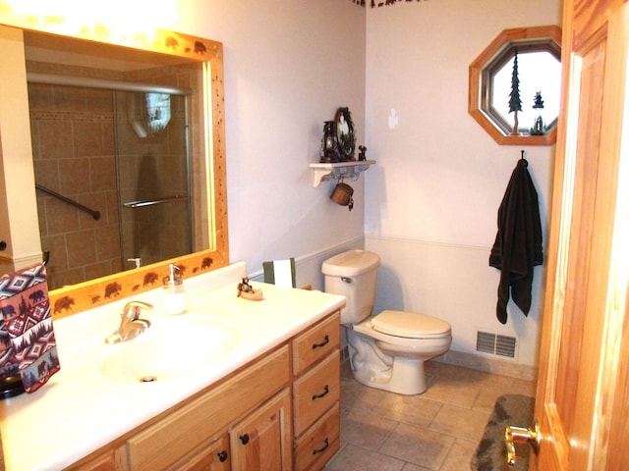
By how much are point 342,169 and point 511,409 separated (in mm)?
1676

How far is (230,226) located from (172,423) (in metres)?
1.13

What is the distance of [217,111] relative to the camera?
2199mm

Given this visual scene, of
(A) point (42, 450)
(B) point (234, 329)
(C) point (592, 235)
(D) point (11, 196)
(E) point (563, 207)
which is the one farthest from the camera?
(B) point (234, 329)

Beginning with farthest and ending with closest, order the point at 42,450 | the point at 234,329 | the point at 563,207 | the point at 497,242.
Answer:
the point at 497,242 → the point at 234,329 → the point at 42,450 → the point at 563,207

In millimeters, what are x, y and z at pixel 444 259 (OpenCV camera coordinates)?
(853, 158, 3424)

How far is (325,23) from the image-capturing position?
2971 millimetres

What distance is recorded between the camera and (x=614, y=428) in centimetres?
60

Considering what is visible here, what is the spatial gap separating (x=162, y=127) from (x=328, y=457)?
1.55 m

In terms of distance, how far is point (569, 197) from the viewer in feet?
2.95

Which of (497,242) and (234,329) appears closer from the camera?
(234,329)

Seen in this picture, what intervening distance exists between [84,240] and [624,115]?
1612 millimetres

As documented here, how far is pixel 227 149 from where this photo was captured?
231cm

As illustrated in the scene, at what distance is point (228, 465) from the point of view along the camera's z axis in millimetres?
1614

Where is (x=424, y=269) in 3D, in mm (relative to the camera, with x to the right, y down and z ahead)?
(735, 228, 3506)

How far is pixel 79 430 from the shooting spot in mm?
1174

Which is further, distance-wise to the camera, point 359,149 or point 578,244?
point 359,149

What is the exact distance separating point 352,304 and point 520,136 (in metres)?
1.40

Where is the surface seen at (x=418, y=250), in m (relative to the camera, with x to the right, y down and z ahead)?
(0.69, 0.10, 3.50)

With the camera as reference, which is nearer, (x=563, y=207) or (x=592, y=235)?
(x=592, y=235)

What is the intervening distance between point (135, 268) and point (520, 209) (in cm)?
218

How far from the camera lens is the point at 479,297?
336 centimetres

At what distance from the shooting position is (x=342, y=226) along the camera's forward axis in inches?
133
